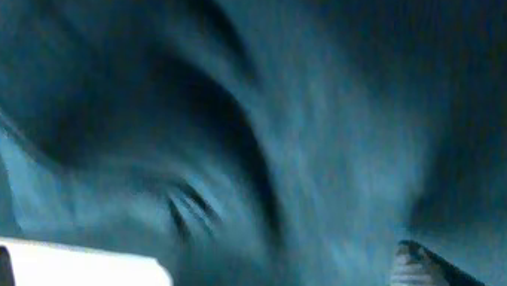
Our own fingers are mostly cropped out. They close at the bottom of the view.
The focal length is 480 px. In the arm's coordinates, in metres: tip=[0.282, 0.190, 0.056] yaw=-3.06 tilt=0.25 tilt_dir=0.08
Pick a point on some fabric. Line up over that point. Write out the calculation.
Fabric: pixel (304, 54)
Going straight down, the gripper lands at: (249, 140)
Gap right in the image: about 0.013 m
Gap up in the image: about 0.029 m
Image right, in the arm's axes = (cos(yaw), sin(yaw)) = (cos(-3.06), sin(-3.06)) = (-0.997, -0.082)
Image up, in the arm's axes = (-sin(yaw), cos(yaw)) = (0.082, -0.997)
Move = gap right * image right + gap up * image up = 0.013 * (-0.997, -0.082) + 0.029 * (0.082, -0.997) = (-0.011, -0.030) m
Target = tip + move = (0.282, 0.190) + (-0.011, -0.030) = (0.271, 0.160) m
Length of the move = sqrt((-0.011)^2 + (-0.030)^2) = 0.032 m
Lined up to begin with (within 0.02 m)? 0.032 >= 0.02, so no
